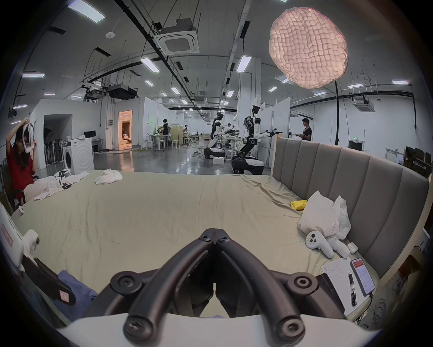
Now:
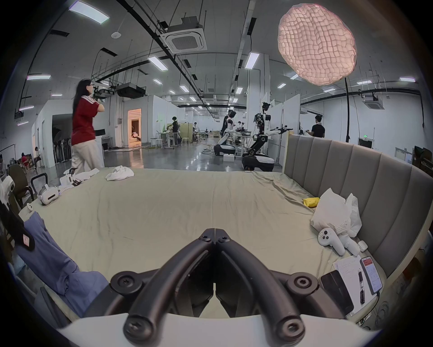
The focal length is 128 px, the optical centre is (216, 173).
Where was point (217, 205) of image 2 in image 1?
[204, 208]
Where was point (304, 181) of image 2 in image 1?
[292, 184]
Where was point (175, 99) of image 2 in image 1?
[166, 102]
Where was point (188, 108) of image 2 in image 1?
[179, 111]
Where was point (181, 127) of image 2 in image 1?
[172, 129]
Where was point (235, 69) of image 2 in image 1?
[227, 72]
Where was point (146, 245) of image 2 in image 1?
[133, 248]
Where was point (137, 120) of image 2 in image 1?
[127, 122]
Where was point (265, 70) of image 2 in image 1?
[256, 74]
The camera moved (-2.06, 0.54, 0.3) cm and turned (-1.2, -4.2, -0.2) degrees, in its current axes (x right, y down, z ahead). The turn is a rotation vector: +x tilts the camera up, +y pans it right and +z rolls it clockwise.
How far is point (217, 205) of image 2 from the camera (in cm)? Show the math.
Same point in image 1: (204, 208)
Lens distortion: small
Corrected for the turn = (204, 208) rotated by (1.2, 4.2, 0.2) degrees = (213, 205)
Shift in x = 213 − 217 = -4 px, too small to triangulate
Estimated depth ≈ 57.3 cm
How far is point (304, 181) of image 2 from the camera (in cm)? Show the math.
Same point in image 1: (292, 184)
Lens distortion: too large to triangulate
Estimated depth ≈ 73.7 cm
